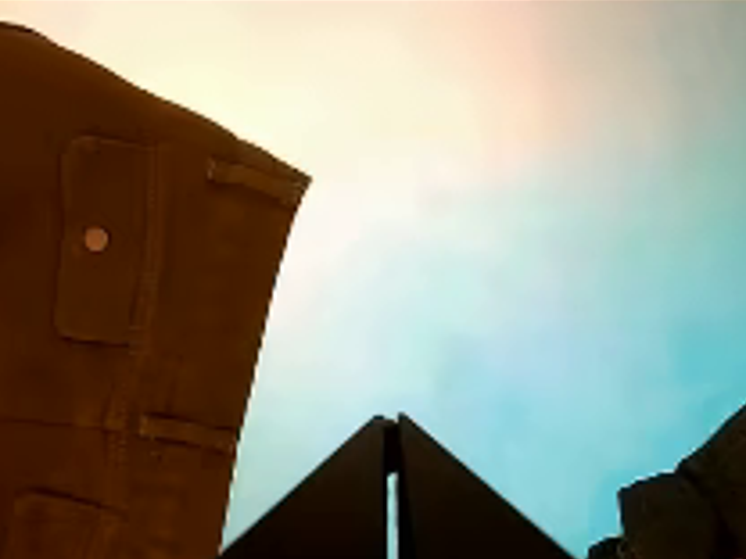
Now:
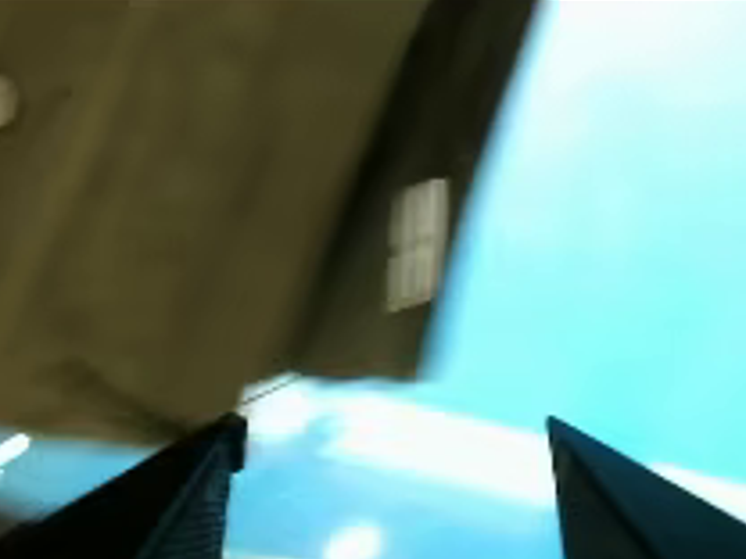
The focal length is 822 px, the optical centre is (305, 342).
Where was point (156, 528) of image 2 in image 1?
on the gripper
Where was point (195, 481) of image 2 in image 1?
on the gripper
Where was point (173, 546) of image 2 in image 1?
on the gripper
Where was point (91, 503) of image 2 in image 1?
on the gripper
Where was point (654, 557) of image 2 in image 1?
on the gripper
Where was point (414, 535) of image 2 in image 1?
out of view
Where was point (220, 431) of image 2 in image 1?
on the gripper
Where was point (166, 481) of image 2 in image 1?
on the gripper
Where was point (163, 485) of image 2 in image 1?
on the gripper
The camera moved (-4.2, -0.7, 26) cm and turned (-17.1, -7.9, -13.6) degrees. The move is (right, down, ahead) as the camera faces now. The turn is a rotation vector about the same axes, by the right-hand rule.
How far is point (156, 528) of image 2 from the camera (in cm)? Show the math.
In image 1: it moves with the camera, so can't triangulate
Estimated depth ≈ 12.1 cm
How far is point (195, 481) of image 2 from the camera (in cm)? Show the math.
In image 1: it moves with the camera, so can't triangulate
Estimated depth ≈ 13.6 cm
